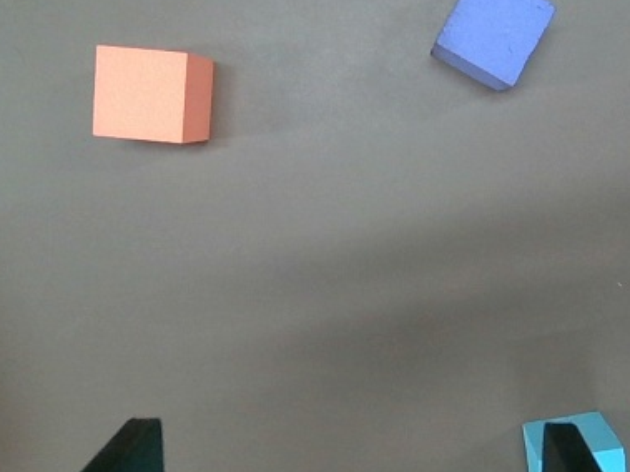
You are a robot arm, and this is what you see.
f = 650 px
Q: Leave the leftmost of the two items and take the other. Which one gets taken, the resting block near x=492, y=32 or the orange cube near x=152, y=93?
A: the resting block
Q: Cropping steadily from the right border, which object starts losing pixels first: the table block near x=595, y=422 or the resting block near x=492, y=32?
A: the table block
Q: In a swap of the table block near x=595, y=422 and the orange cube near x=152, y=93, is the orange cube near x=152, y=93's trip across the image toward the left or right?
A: right
